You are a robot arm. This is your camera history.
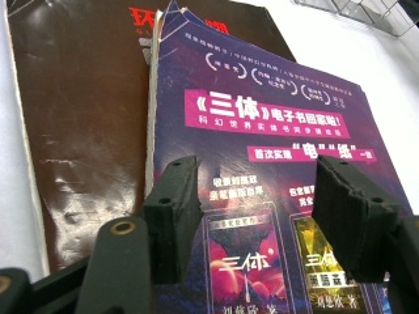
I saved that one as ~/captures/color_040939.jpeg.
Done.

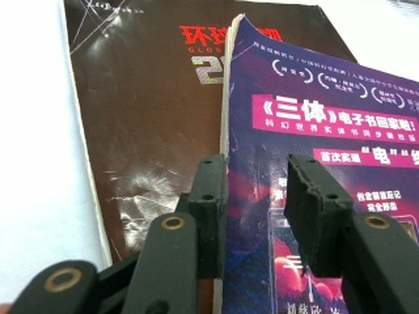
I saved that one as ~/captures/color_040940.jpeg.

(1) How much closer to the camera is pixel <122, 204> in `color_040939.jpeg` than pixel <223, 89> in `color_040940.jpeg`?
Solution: 35 mm
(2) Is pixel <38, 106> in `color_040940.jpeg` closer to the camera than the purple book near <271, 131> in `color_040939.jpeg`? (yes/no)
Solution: Yes
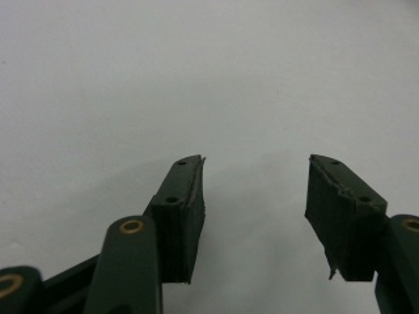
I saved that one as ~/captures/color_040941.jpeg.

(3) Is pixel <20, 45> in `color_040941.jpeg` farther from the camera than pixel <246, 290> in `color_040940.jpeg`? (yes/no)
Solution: Yes
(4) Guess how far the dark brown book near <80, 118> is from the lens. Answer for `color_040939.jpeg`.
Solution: 140 mm
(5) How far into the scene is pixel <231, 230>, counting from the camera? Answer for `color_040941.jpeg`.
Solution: 115 mm
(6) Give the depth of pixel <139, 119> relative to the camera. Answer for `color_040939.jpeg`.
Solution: 154 mm
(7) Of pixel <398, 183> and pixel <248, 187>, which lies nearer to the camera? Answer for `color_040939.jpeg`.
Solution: Pixel <248, 187>
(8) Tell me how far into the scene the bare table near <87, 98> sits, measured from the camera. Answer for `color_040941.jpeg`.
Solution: 128 mm
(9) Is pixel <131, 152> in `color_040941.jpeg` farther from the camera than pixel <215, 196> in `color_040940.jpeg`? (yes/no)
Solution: Yes
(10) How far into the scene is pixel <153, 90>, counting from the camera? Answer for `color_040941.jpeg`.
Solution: 137 mm
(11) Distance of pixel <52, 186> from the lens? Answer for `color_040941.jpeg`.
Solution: 108 mm
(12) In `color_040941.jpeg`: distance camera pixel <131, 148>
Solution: 121 mm
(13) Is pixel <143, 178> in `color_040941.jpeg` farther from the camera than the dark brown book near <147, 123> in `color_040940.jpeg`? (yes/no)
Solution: No
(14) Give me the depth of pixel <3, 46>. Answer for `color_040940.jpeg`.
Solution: 144 mm
